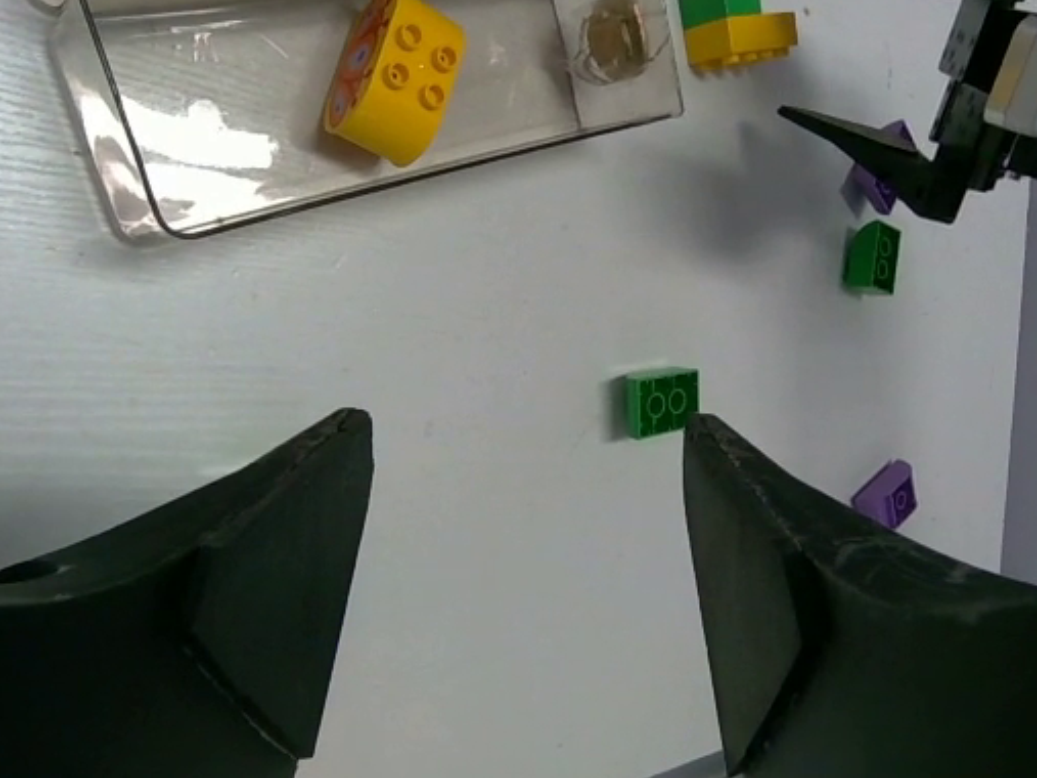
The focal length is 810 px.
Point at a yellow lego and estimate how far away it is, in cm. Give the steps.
Position in the image: (397, 66)
Opposite edges: (362, 145), (430, 8)
Span in pixels = √((430 - 362)² + (145 - 8)²) = 153 px
True span ≈ 5.8 cm
Distance = focal length · true span / span in pixels = 810 · 5.8 / 153 = 30.7 cm
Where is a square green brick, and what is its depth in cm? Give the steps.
Position in the image: (876, 248)
Opposite edges: (868, 292), (876, 221)
Span in pixels = √((876 - 868)² + (292 - 221)²) = 71 px
True span ≈ 5.0 cm
Distance = focal length · true span / span in pixels = 810 · 5.0 / 71 = 57.0 cm
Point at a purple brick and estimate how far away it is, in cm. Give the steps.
Position in the image: (884, 500)
Opposite edges: (874, 478), (910, 515)
Span in pixels = √((910 - 874)² + (515 - 478)²) = 52 px
True span ≈ 4.0 cm
Distance = focal length · true span / span in pixels = 810 · 4.0 / 52 = 62.3 cm
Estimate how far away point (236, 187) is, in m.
0.301
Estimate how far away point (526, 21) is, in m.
0.381
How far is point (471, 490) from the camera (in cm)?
37.7
